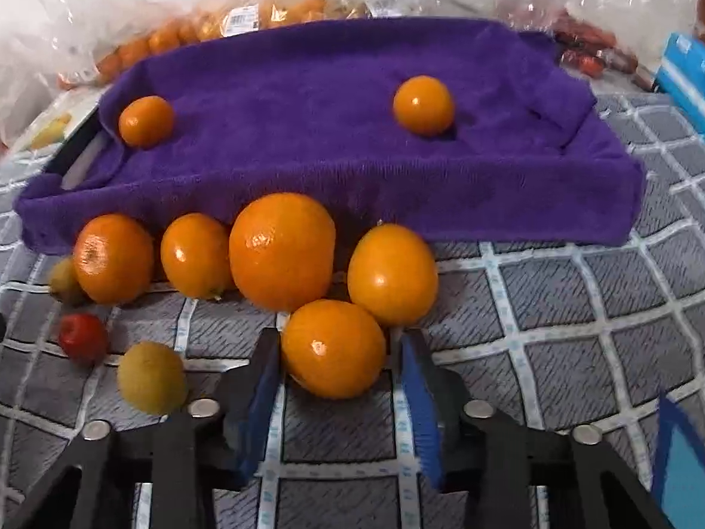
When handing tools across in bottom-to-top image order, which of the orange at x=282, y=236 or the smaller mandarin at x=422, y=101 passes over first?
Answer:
The orange.
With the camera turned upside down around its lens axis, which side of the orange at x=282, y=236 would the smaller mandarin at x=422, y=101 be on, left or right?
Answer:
Left.
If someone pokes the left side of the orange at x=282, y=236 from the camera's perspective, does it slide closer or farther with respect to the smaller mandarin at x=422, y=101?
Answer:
Closer.
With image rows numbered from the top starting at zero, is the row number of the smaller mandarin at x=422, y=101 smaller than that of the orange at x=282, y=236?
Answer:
Yes.
